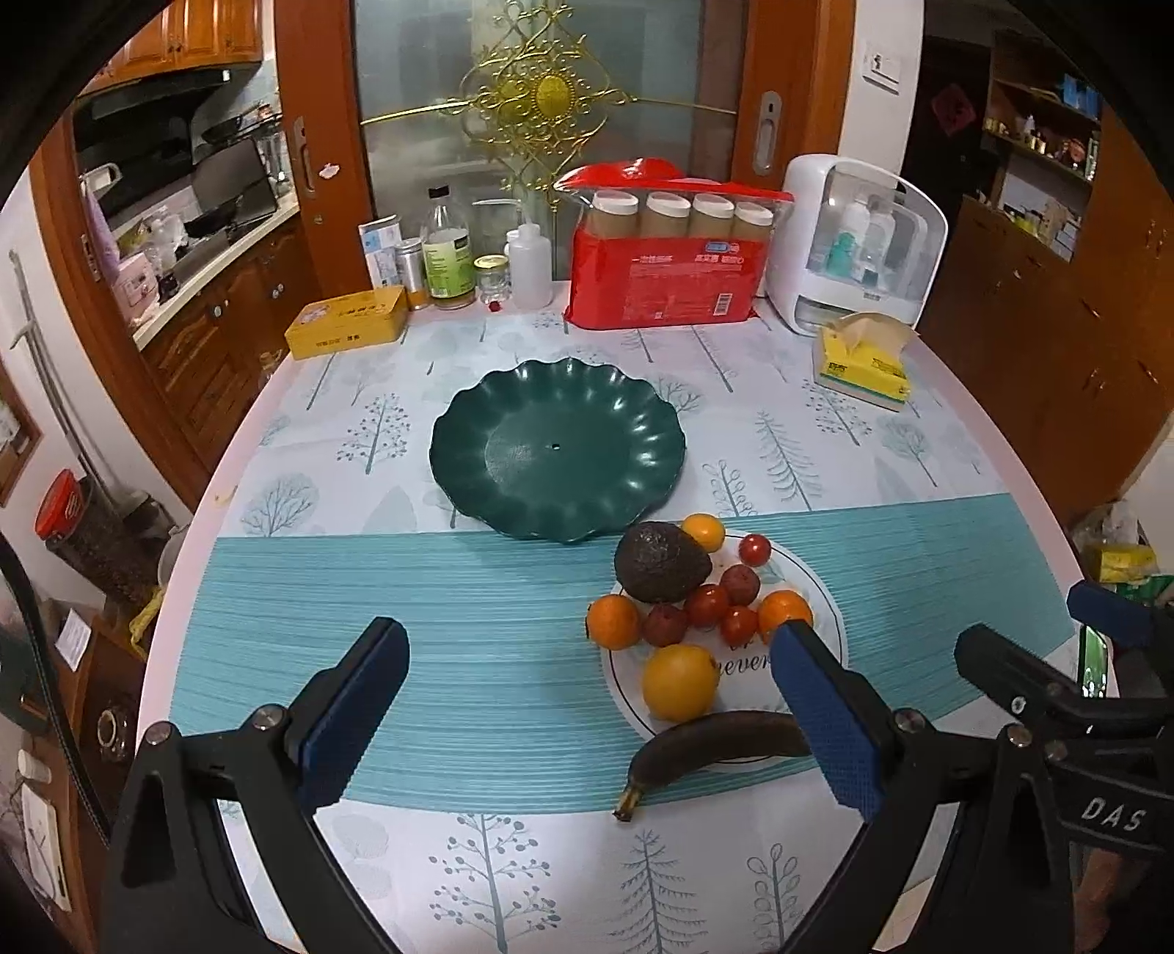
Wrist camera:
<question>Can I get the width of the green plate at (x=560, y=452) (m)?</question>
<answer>About 0.236 metres, judging by the image.</answer>
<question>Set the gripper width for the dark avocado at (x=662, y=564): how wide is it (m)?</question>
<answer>Approximately 0.064 metres.</answer>
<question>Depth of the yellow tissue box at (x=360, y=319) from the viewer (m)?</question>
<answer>Somewhere near 0.540 metres.</answer>
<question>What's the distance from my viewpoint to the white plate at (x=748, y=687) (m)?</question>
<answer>Maybe 0.294 metres.</answer>
